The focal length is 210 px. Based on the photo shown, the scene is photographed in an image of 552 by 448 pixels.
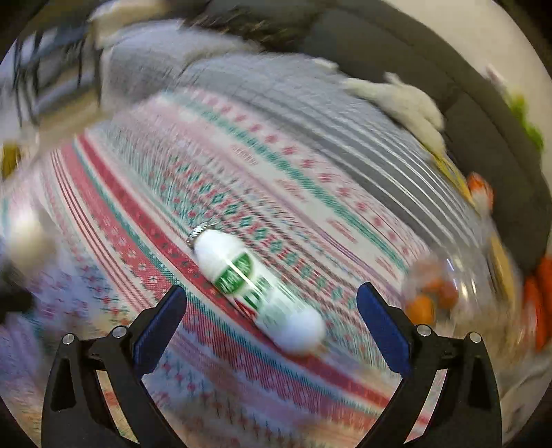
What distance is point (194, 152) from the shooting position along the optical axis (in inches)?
8.62

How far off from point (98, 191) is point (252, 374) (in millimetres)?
216

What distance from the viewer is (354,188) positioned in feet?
0.851

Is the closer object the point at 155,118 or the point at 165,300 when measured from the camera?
the point at 165,300

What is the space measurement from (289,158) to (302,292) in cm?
16.2

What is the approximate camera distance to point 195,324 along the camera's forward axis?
0.136 m

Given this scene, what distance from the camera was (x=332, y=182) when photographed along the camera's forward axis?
0.828 ft

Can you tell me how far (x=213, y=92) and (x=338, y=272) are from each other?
326 millimetres

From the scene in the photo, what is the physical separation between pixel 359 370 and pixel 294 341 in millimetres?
86

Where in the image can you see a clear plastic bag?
(448, 286)

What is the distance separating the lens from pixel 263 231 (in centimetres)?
19.6

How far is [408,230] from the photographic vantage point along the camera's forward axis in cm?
26.4

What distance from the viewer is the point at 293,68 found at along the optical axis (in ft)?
1.208

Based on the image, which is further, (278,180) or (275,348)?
(278,180)

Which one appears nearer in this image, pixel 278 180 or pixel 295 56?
pixel 278 180

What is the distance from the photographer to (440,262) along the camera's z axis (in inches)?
6.60

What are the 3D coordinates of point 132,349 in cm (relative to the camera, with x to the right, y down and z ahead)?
(-5.1, 4.5, 5.6)

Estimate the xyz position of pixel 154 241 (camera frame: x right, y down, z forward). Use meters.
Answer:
(-0.097, 0.011, 0.157)
